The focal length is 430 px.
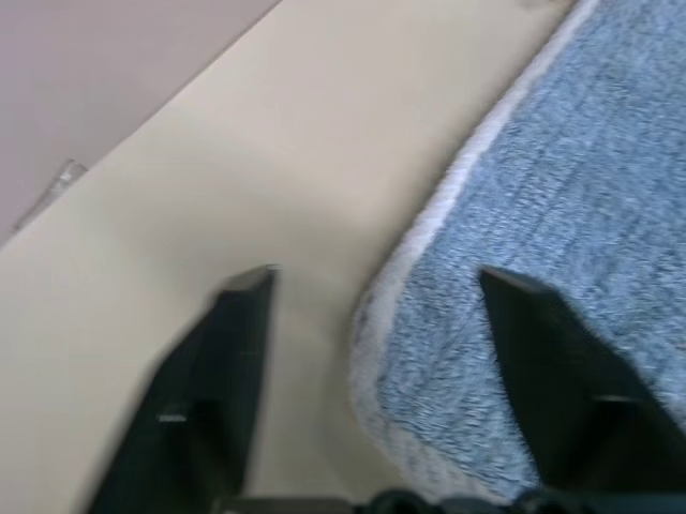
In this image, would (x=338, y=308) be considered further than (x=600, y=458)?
Yes

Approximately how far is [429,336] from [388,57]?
126 millimetres

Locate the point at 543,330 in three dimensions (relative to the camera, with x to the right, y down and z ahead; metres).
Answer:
(0.037, 0.013, 0.077)

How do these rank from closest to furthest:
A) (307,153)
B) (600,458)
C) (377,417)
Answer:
(600,458)
(377,417)
(307,153)

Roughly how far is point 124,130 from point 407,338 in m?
0.162

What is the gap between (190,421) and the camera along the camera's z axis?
6.6 centimetres

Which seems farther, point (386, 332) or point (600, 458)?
point (386, 332)

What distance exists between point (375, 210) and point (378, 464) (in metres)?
0.084

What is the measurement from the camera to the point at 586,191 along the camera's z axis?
13.8 centimetres

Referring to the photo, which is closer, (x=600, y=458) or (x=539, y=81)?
(x=600, y=458)

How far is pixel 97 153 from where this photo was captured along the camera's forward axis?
19.3 centimetres

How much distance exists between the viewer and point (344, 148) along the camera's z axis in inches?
6.64

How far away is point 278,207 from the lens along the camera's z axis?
0.162 metres

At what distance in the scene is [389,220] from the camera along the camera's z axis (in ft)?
0.497

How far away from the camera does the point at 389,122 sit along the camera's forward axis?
0.560 feet

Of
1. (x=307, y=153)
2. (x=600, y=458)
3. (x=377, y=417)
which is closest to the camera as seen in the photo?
(x=600, y=458)

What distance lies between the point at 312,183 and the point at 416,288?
2.33 inches

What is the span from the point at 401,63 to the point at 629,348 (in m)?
0.139

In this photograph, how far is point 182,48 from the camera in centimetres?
21.3

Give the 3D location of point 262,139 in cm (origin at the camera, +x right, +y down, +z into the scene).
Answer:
(-3.3, -5.0, 17.7)

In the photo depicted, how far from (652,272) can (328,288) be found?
0.100 m

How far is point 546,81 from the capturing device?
0.516ft

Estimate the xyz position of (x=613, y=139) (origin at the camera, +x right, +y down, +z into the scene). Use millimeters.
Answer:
(94, -41, 144)
